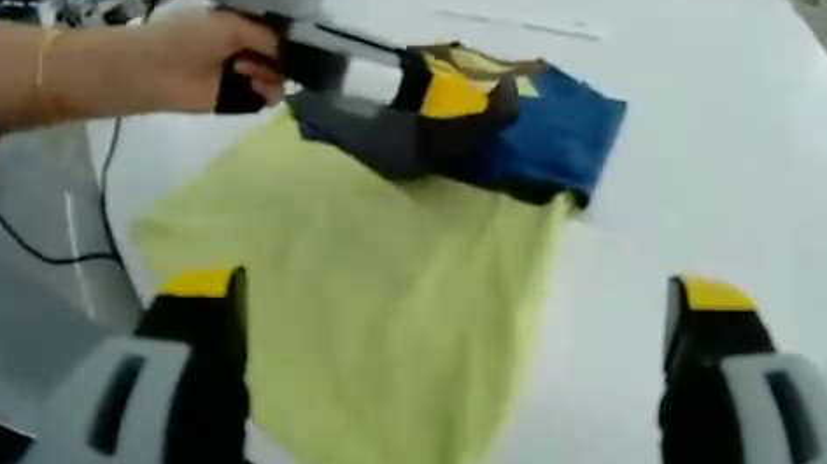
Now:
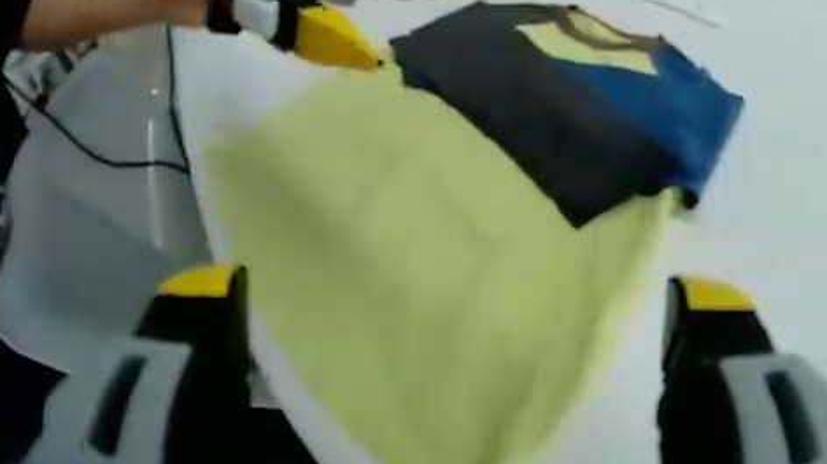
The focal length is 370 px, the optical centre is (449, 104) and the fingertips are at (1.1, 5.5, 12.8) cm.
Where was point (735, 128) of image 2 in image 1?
[619, 131]
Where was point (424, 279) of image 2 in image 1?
[349, 313]
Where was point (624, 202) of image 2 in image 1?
[519, 213]
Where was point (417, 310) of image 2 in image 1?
[347, 342]
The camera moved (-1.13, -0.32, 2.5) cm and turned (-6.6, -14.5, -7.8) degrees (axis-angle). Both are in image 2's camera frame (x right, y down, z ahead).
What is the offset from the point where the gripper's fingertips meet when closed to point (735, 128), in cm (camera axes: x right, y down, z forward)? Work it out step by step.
Match in image 1: (619, 131)
Lens distortion: too large to triangulate
Estimated depth ≈ 25.1 cm
Right of the camera ≈ 24.8 cm
Down from the camera ≈ 2.1 cm
Offset = (right, down, depth) − fingertips = (24.8, 2.1, 25.1) − (1.1, 5.5, 12.8) = (23.7, -3.4, 12.3) cm
Between the fingers? no
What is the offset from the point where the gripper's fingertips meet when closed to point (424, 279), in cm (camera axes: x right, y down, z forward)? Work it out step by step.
Match in image 1: (349, 313)
Lens distortion: too large to triangulate
Estimated depth ≈ 20.4 cm
Right of the camera ≈ -1.5 cm
Down from the camera ≈ 10.5 cm
Offset = (right, down, depth) − fingertips = (-1.5, 10.5, 20.4) − (1.1, 5.5, 12.8) = (-2.6, 5.0, 7.6) cm
Between the fingers? no
